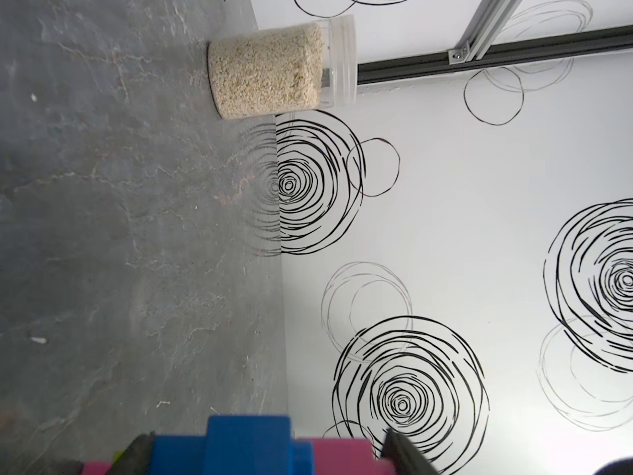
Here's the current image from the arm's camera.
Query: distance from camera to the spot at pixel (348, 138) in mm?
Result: Depth: 780 mm.
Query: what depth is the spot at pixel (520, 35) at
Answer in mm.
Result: The spot at pixel (520, 35) sits about 745 mm away.
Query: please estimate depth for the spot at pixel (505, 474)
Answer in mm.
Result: Its depth is about 699 mm.
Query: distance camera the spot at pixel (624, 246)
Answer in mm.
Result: Depth: 742 mm.
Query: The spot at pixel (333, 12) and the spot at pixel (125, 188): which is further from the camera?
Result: That would be the spot at pixel (333, 12).
